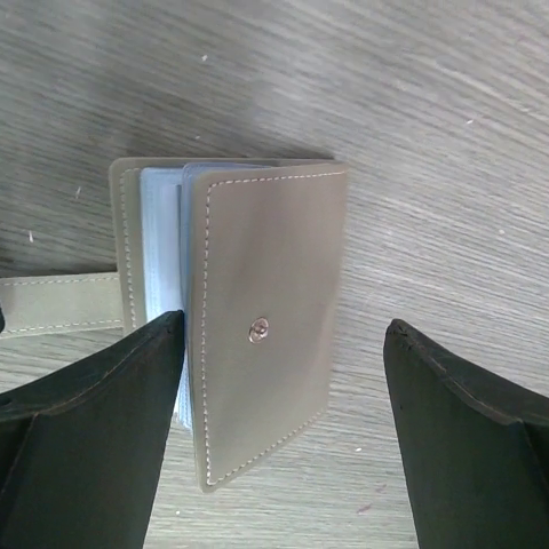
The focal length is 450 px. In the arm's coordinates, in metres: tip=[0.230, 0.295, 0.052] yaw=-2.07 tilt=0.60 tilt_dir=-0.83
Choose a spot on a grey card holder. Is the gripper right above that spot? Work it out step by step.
Grey card holder: at (255, 256)
Where the gripper would land: (280, 322)
Gap right in the image ≈ -0.008 m
Gap up in the image ≈ 0.025 m
Image right, in the arm's axes = (cos(yaw), sin(yaw)) = (cos(-2.07), sin(-2.07)) = (-0.479, -0.878)
Image up, in the arm's axes = (-sin(yaw), cos(yaw)) = (0.878, -0.479)
Move = gap right × image right + gap up × image up = -0.008 × (-0.479, -0.878) + 0.025 × (0.878, -0.479) = (0.026, -0.005) m
Goal = tip + move = (0.230, 0.295) + (0.026, -0.005) = (0.256, 0.290) m
Length of the move = √(0.026² + (-0.005)²) = 0.026 m
Lined up (within 0.02 m)? 0.026 ≥ 0.02, so no
